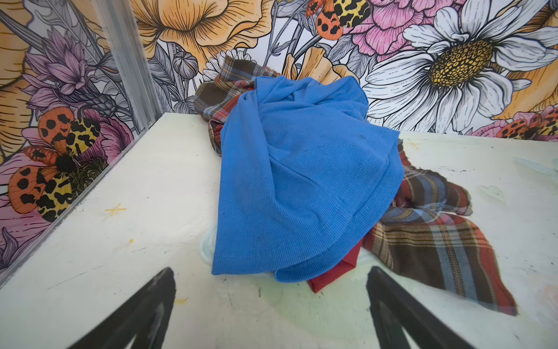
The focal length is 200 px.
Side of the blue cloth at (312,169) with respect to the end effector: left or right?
right
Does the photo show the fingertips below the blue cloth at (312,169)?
yes
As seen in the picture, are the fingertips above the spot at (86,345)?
yes
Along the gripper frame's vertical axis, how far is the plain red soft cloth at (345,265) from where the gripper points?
0.084 m down
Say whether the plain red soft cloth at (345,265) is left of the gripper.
no
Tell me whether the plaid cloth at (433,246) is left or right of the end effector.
right
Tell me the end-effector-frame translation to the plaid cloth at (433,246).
0.159 m right, 0.061 m down and 0.075 m forward
